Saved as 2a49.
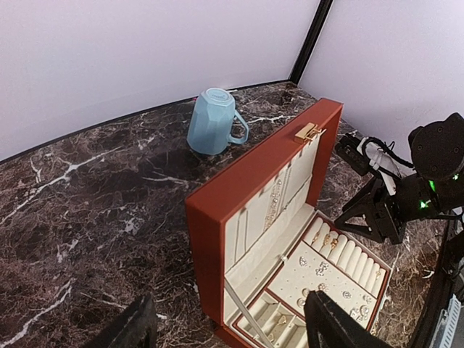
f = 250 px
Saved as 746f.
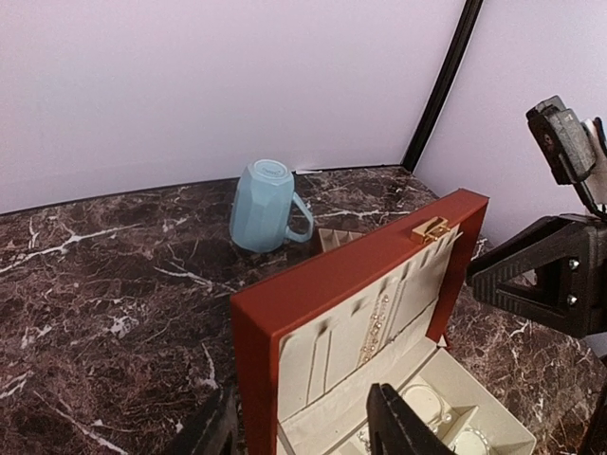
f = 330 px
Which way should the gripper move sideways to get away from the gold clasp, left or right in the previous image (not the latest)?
left
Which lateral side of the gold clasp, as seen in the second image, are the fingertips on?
left
